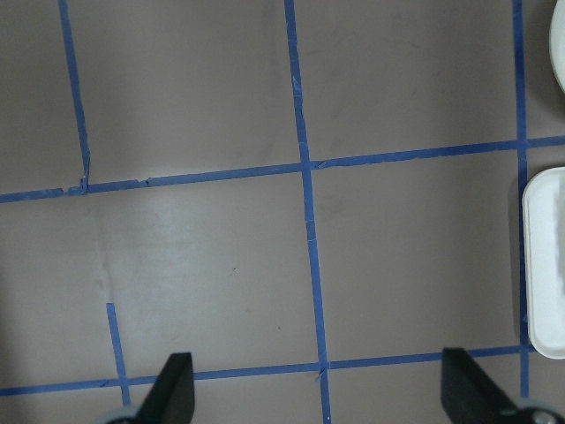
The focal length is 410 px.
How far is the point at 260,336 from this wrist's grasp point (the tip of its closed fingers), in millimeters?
345

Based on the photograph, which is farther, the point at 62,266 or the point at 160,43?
the point at 62,266

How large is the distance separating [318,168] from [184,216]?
0.163 metres

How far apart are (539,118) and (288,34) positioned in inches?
11.33

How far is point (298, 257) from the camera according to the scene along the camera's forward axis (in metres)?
0.475

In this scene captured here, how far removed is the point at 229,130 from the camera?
45.6 cm

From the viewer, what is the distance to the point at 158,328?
49.2 cm

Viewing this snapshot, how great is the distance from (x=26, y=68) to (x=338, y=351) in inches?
18.90

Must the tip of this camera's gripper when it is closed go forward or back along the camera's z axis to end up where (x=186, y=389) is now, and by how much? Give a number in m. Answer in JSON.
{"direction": "back", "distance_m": 0.023}

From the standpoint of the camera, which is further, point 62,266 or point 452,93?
point 62,266

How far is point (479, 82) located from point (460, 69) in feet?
0.084

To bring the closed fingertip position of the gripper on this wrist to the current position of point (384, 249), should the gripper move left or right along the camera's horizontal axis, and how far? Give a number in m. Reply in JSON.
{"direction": "right", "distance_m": 0.103}

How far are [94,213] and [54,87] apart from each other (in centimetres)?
14.6

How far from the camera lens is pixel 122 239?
47.6 centimetres

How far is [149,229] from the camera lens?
47.4 cm

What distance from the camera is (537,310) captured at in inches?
18.64

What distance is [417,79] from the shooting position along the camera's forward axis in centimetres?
44.3

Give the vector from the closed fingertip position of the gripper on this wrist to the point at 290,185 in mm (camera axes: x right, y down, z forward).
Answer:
(-5, -87, 303)

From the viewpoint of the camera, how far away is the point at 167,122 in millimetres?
457

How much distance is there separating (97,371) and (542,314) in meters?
0.535

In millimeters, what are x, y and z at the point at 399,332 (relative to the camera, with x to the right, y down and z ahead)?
(136, 142, 485)

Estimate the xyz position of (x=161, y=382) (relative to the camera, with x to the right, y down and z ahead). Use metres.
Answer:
(-0.037, 0.052, 0.124)

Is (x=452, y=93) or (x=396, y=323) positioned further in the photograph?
(x=396, y=323)

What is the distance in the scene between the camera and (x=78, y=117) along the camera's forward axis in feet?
1.504

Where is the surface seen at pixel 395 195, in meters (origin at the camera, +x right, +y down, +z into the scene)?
(0.125, -0.018, 0.462)
